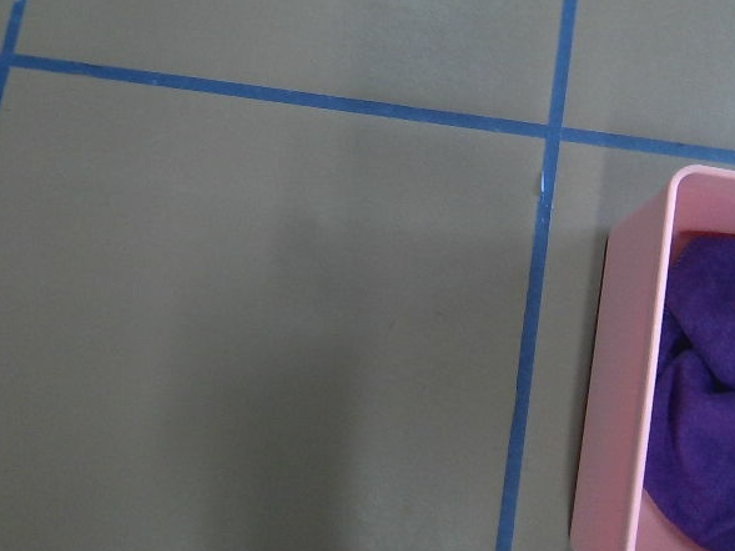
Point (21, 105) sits 413 mm from the camera.
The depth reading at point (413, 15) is 415 mm.
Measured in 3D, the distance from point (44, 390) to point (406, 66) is 336 mm.
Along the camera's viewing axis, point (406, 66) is 411 mm out.
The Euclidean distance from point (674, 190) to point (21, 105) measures 432 mm.
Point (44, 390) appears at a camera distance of 393 mm.
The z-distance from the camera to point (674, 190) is 299 mm.
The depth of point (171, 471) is 386 mm.
